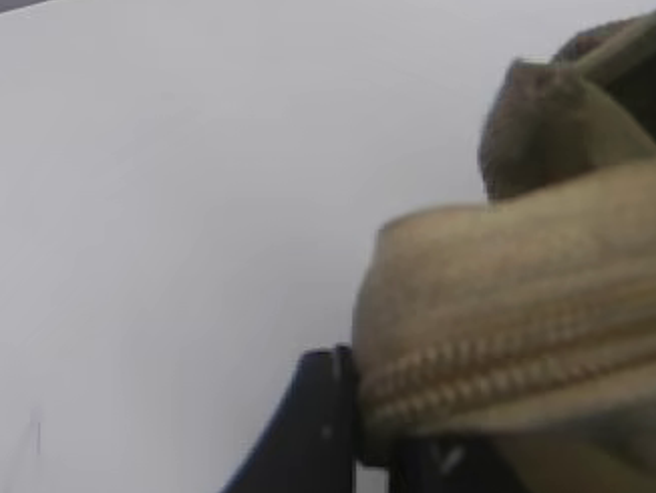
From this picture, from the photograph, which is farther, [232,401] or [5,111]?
[5,111]

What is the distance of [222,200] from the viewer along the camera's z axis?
368mm

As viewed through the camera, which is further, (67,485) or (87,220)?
(87,220)

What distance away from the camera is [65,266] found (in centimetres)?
34.3

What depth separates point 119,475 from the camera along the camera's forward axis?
0.29 meters

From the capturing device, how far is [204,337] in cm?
32.7

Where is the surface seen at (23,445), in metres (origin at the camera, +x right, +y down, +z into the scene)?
(-0.089, 0.057, 0.298)

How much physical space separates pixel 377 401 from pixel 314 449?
0.01 m

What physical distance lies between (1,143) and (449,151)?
0.571 ft

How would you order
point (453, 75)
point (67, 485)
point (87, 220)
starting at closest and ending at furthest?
point (67, 485), point (87, 220), point (453, 75)

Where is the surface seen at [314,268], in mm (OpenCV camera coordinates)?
(-5, 8, 349)

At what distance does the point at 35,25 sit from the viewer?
0.43m

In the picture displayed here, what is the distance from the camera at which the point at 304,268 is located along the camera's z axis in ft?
1.14

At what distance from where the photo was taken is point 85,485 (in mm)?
291

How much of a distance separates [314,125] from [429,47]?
78mm

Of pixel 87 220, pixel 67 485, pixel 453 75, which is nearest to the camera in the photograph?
pixel 67 485

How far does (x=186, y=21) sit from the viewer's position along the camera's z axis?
439 mm

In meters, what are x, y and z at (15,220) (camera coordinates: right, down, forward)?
(-0.111, -0.010, 0.355)

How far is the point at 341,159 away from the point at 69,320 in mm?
121

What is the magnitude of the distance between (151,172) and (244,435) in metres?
0.12

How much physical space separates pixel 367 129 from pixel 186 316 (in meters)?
0.12

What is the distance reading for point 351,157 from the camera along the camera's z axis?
1.272ft

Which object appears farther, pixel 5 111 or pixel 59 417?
pixel 5 111
